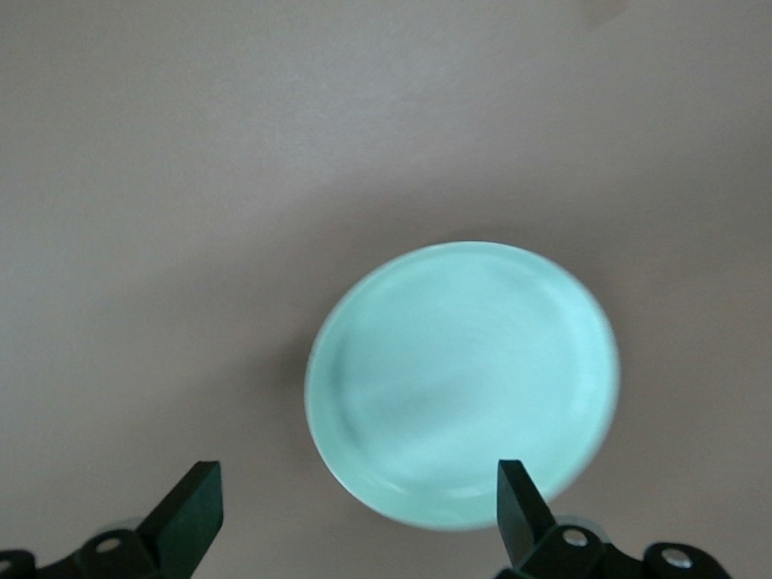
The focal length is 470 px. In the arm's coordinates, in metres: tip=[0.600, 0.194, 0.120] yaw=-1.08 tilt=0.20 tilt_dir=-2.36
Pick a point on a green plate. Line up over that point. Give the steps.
Green plate: pixel (461, 384)
Where the gripper would land: (360, 340)
Gap right in the image: about 0.064 m
Gap up in the image: about -0.034 m
Image right, in the arm's axes = (cos(yaw), sin(yaw)) = (cos(-1.08), sin(-1.08)) = (0.471, -0.882)
Image up, in the arm's axes = (-sin(yaw), cos(yaw)) = (0.882, 0.471)
Move = gap right * image right + gap up * image up = 0.064 * (0.471, -0.882) + (-0.034) * (0.882, 0.471) = (0.000, -0.072) m
New position = tip + move = (0.600, 0.194) + (0.000, -0.072) = (0.600, 0.122) m
Distance to move = sqrt(0.000^2 + (-0.072)^2) = 0.072 m
Already lined up (within 0.02 m)? 0.072 >= 0.02, so no
